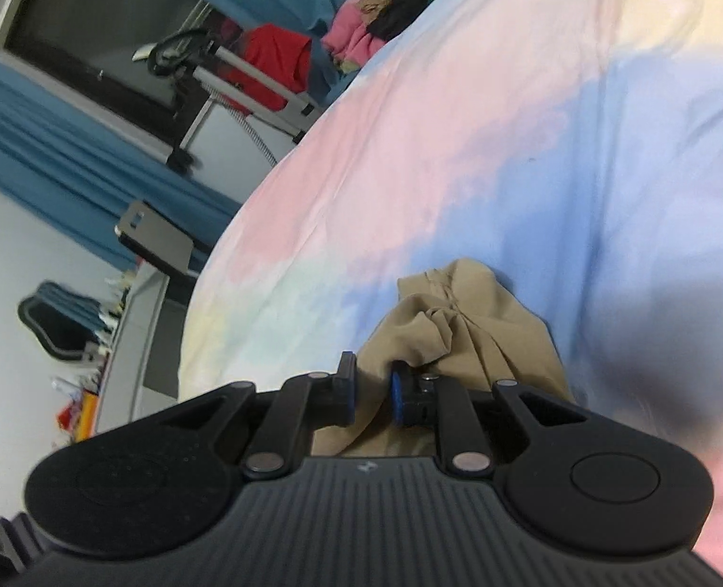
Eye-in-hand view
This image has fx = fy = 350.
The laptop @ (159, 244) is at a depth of 1199 mm.
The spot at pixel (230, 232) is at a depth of 544 mm.
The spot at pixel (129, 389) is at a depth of 1049 mm.
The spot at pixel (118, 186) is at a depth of 1371 mm.
